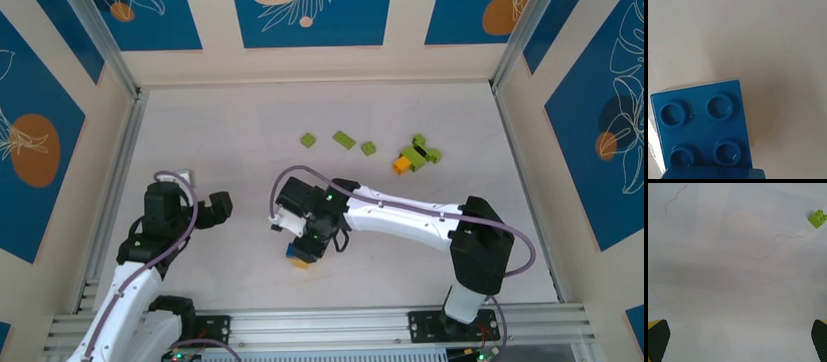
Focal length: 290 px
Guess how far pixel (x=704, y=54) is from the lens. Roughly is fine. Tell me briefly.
Estimated at 7 inches.

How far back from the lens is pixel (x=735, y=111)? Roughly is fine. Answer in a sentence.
Pixel (x=735, y=111) sits about 4 inches away.

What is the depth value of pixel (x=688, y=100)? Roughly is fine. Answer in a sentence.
It's about 4 inches away.

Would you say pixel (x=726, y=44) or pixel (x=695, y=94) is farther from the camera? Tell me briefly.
Probably pixel (x=726, y=44).

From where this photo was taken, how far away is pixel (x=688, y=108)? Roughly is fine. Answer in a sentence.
That's 4 inches.

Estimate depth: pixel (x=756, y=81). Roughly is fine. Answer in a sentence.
I'd say 7 inches.

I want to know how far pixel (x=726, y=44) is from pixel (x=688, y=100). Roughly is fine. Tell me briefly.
Looks like 3 inches.

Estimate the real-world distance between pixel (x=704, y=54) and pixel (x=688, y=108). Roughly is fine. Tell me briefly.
Roughly 3 inches.

